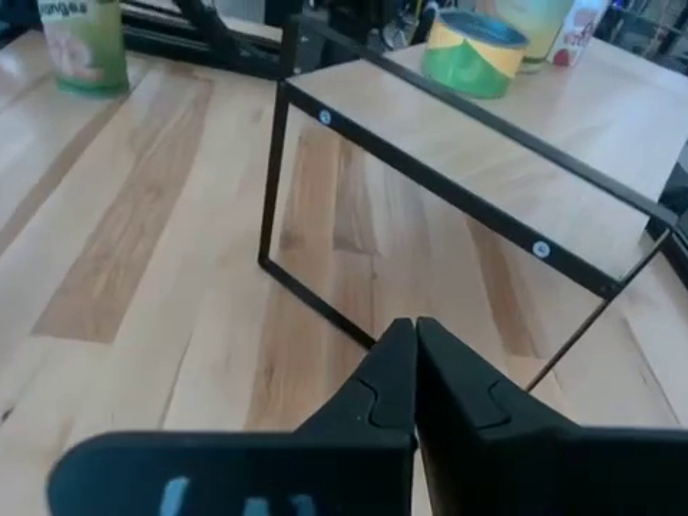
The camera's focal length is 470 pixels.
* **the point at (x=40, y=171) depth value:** 38.5 centimetres
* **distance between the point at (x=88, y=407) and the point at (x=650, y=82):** 51.5 centimetres
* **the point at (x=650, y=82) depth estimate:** 41.8 centimetres
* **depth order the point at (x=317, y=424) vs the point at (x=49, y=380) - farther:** The point at (x=49, y=380)
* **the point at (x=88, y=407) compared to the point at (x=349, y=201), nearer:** The point at (x=88, y=407)
